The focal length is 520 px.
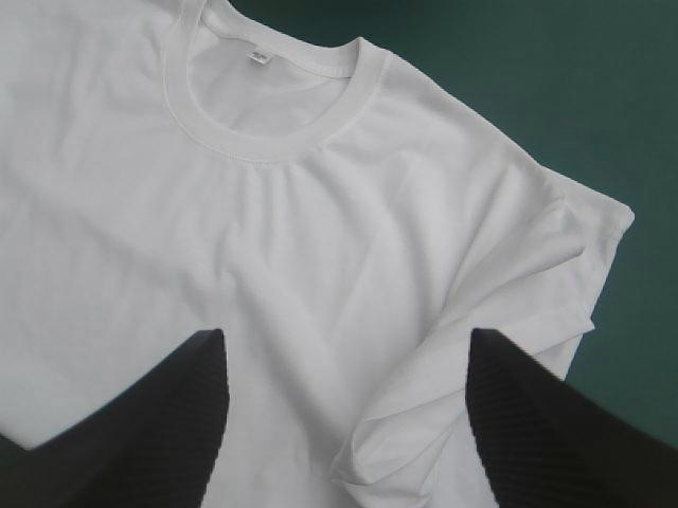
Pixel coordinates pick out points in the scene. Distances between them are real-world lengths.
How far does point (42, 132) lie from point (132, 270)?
14.0 centimetres

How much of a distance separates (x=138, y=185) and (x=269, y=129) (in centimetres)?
10.5

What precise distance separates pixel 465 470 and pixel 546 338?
3.69 inches

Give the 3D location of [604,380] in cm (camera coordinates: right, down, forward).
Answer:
(16.6, 9.4, 33.0)

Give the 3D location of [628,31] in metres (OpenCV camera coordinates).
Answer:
(0.233, -0.159, 0.424)

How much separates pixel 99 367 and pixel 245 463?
0.113 metres

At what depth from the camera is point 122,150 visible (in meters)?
0.398

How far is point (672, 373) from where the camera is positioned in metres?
0.330

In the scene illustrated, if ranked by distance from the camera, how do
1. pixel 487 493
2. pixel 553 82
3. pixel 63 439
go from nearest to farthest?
pixel 63 439, pixel 487 493, pixel 553 82

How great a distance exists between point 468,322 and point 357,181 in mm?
125

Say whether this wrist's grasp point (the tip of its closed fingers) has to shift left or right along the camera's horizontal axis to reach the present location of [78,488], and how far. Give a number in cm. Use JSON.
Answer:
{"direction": "left", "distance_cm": 3.2}

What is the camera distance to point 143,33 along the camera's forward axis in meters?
0.434

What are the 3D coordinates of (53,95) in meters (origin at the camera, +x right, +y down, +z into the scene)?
(-0.225, -0.106, 0.419)

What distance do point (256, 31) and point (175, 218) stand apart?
0.547ft

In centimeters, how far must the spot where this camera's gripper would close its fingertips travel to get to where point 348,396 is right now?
21.8

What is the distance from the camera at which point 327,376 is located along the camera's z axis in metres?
0.332

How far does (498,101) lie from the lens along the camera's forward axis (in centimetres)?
40.4

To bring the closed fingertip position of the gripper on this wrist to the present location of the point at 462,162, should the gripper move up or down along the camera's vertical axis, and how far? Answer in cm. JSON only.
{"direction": "up", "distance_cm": 8.1}

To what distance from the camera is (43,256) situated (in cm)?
37.0

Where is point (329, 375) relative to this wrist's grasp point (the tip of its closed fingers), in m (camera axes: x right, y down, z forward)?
(-0.006, 0.060, 0.210)

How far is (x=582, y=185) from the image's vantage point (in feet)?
1.224

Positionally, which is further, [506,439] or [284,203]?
[284,203]

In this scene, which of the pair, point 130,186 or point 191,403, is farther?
point 130,186

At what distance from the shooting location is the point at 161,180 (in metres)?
0.388

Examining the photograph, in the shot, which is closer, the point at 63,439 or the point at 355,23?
the point at 63,439

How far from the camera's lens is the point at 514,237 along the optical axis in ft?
1.180

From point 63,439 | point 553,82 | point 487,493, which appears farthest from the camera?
point 553,82
